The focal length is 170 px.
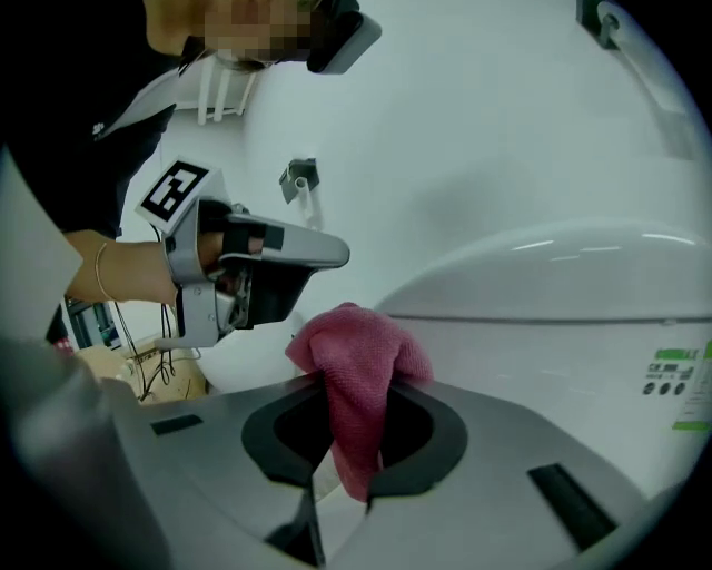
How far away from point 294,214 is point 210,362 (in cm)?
92.8

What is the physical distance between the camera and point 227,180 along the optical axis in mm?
1219

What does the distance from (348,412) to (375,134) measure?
23.78 inches

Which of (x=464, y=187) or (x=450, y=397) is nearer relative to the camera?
(x=450, y=397)

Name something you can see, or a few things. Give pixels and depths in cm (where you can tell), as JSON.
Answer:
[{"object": "cloth", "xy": [356, 366], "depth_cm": 7.8}, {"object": "toilet", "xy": [556, 291]}]

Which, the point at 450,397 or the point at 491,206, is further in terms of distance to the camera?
the point at 491,206

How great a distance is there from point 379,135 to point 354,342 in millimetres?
553

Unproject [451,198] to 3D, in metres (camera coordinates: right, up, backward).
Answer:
(0.207, 0.197, -0.325)

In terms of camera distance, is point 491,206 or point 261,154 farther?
point 261,154

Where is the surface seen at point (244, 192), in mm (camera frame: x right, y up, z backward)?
(-1137, 932, -1339)

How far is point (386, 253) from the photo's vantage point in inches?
19.71

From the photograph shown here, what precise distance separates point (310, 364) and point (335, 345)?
0.02 meters

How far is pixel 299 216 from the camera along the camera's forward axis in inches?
31.95

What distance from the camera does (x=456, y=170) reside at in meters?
0.29

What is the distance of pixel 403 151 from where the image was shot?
0.36m

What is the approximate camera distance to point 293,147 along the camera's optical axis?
689 mm

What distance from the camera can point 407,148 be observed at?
0.35 meters

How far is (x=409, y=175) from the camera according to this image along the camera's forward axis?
37.3 centimetres
